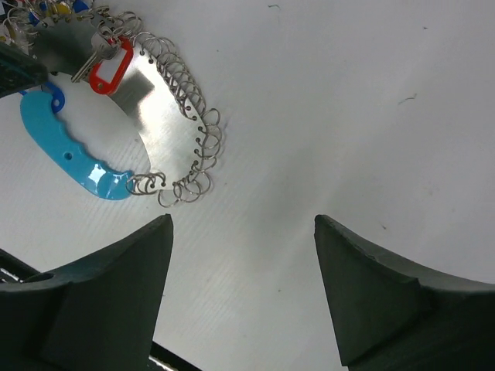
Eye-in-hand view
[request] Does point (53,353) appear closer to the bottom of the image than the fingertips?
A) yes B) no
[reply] A)
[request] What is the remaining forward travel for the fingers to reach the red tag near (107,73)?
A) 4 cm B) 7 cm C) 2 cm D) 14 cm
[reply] D)
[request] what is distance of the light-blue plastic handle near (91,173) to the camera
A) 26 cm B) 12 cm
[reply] A)
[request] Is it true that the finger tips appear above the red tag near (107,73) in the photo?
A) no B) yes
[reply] A)
